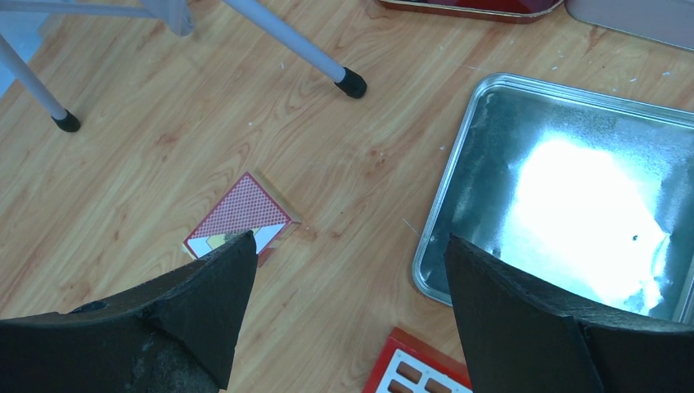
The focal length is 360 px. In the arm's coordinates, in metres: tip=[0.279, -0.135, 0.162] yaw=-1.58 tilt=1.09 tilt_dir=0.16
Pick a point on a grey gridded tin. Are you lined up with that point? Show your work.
Grey gridded tin: at (565, 192)
Going straight down, the gripper lands at: (403, 252)
Offset right in the image: about 0.123 m
Offset up in the image: about 0.044 m
Image right, in the arm's axes = (cos(yaw), sin(yaw)) = (cos(-1.58), sin(-1.58)) = (-0.009, -1.000)
Image up, in the arm's axes = (-sin(yaw), cos(yaw)) = (1.000, -0.009)
Move = offset right * image right + offset up * image up = 0.123 * (-0.009, -1.000) + 0.044 * (1.000, -0.009) = (0.043, -0.123) m
Goal = tip + move = (0.279, -0.135) + (0.043, -0.123) = (0.322, -0.258) m
Length of the move = sqrt(0.043^2 + (-0.123)^2) = 0.130 m
Lined up (within 0.02 m)? 0.130 >= 0.02, so no
